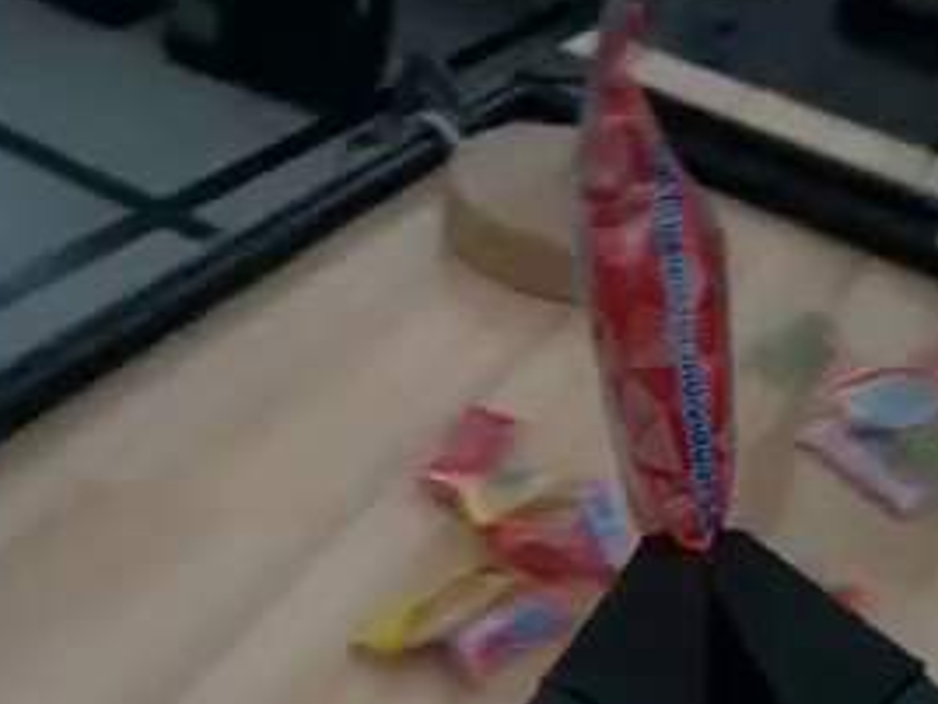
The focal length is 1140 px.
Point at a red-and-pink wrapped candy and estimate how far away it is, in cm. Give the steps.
Position in the image: (652, 278)
Opposite edges: (585, 281), (724, 273)
Span in pixels = √((724 − 585)² + (281 − 273)²) = 139 px
True span ≈ 1.3 cm
Depth = focal length × true span / span in pixels = 1140 × 1.3 / 139 = 10.7 cm
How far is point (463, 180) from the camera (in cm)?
60.3
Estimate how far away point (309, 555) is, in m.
0.421
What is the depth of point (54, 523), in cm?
41.0
